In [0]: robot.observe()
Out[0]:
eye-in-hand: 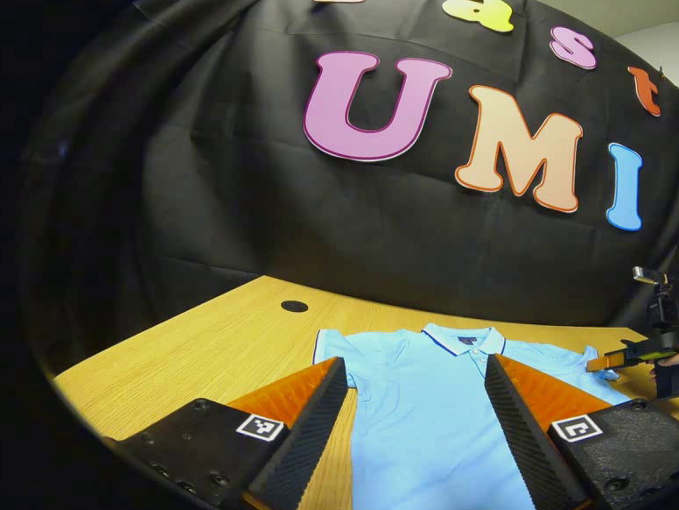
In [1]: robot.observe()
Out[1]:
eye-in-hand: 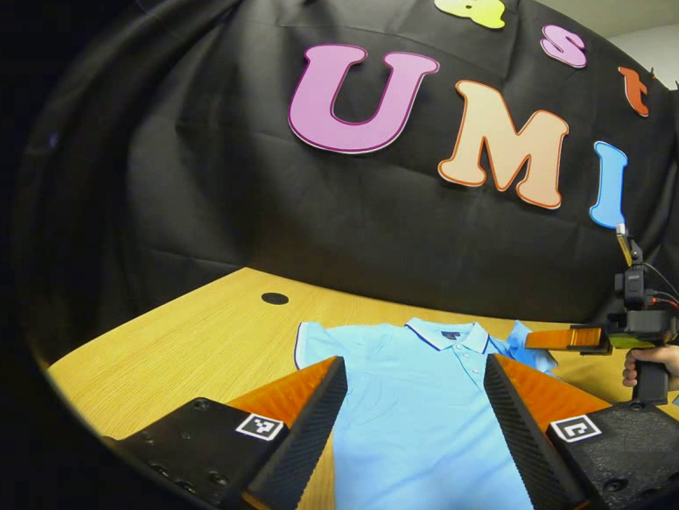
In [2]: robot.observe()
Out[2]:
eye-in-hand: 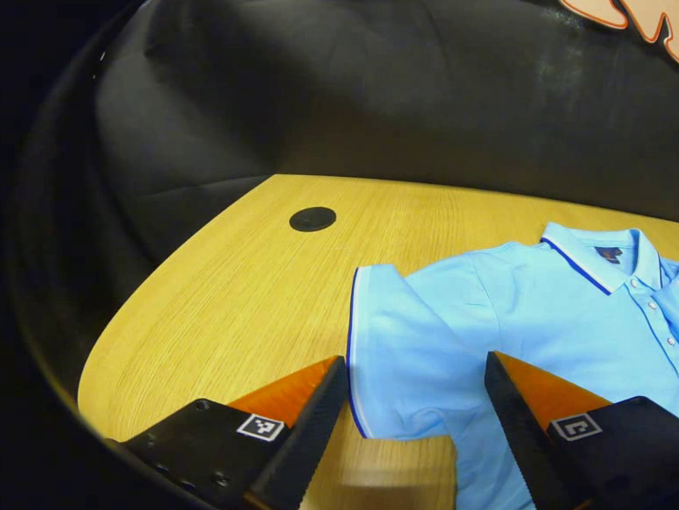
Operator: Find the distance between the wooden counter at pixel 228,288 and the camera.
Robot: 24.3 centimeters
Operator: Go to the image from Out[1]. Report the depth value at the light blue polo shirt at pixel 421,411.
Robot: 27.8 centimeters
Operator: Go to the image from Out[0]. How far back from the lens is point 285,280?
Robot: 70.3 centimeters
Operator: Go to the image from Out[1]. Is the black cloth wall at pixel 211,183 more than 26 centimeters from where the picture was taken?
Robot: Yep
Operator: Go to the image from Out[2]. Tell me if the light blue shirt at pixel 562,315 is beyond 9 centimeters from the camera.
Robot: Yep
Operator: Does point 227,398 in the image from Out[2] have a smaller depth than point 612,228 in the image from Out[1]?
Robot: Yep
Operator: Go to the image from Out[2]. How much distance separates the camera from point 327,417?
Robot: 10.9 centimeters
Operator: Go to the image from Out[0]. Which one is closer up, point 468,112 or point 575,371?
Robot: Point 575,371
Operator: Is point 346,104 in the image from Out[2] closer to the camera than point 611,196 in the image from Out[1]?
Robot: Yep
